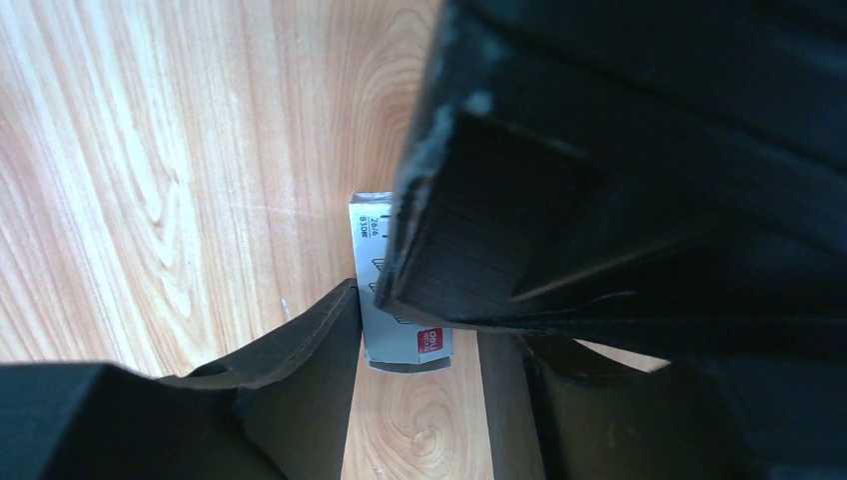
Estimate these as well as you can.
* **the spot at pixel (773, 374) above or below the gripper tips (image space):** below
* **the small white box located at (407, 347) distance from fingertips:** 0.8 inches
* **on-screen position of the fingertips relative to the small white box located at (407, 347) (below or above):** above
